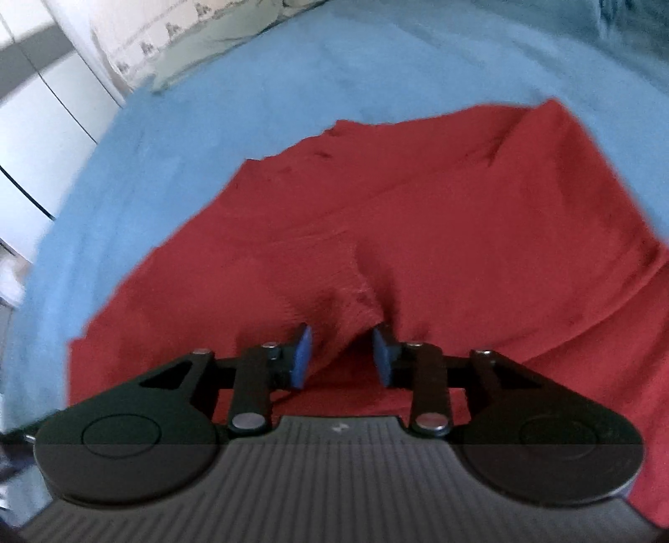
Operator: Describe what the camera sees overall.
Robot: A piece of red cloth lies loosely spread on a light blue sheet or cover, with a fold standing up near the middle. A black and grey gripper with blue-tipped fingers reaches in from the bottom of the view. Pale patterned fabric and white panels with a grey band are visible toward the upper left.
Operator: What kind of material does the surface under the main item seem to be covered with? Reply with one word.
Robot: Fabric
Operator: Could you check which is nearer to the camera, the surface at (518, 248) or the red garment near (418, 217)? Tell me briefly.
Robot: The surface at (518, 248) is nearer the lens.
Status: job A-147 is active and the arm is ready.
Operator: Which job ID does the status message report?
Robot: The status message reports job A-147.
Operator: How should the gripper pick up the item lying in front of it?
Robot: Pinch a raised fold gently between the fingertips and lift slowly so the cloth doesn't slip or snag.
